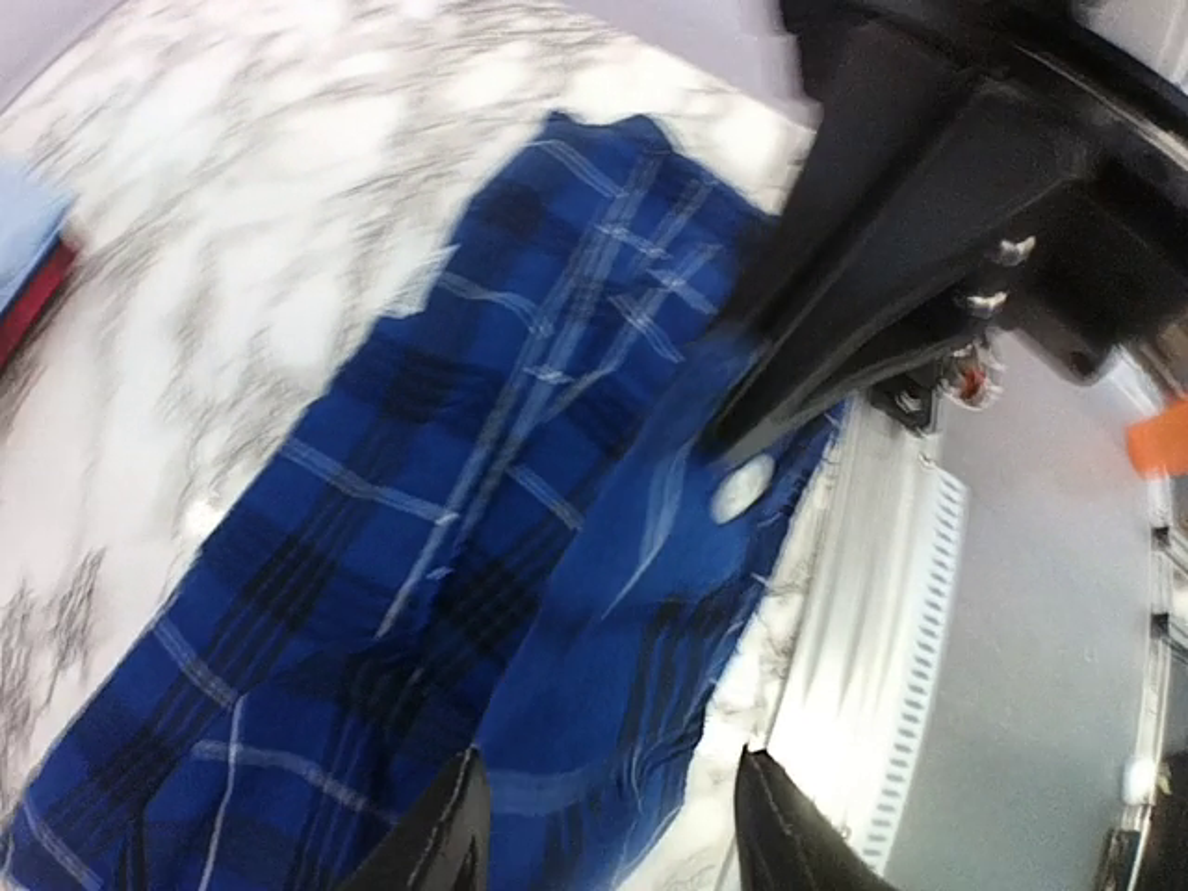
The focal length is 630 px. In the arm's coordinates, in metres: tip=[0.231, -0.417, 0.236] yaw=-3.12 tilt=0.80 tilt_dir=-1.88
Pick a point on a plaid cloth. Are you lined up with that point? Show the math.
Plaid cloth: at (327, 654)
Spot straight below the gripper: (478, 700)
Error right in the image ≈ -0.070 m
Error up in the image ≈ 0.019 m
Image right, in the arm's axes = (cos(yaw), sin(yaw)) = (cos(-3.12), sin(-3.12)) = (-1.000, -0.022)
Image up, in the arm's axes = (-sin(yaw), cos(yaw)) = (0.022, -1.000)
Move = error right × image right + error up × image up = -0.070 × (-1.000, -0.022) + 0.019 × (0.022, -1.000) = (0.070, -0.017) m
Target = tip + move = (0.231, -0.417) + (0.070, -0.017) = (0.301, -0.434) m
Length of the move = √(0.070² + (-0.017)²) = 0.072 m
Lined up (within 0.02 m)? 0.072 ≥ 0.02, so no
